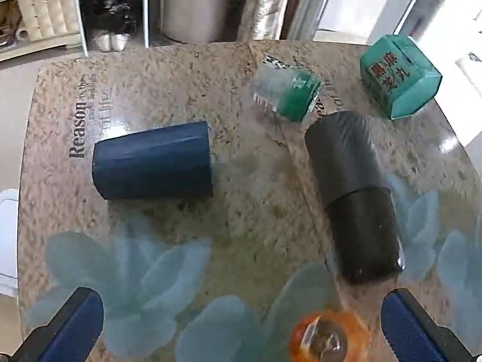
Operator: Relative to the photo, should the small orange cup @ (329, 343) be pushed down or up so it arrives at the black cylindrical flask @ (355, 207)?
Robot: up
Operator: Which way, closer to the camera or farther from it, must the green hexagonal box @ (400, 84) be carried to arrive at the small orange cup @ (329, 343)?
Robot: closer
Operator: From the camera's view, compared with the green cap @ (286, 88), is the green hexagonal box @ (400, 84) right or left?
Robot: right
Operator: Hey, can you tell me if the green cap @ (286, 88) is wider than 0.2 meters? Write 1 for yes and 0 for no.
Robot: 0
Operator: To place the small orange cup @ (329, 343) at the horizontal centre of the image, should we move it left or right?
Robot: left
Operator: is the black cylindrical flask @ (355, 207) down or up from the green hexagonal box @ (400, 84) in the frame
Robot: down
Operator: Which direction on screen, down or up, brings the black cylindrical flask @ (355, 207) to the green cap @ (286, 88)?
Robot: up
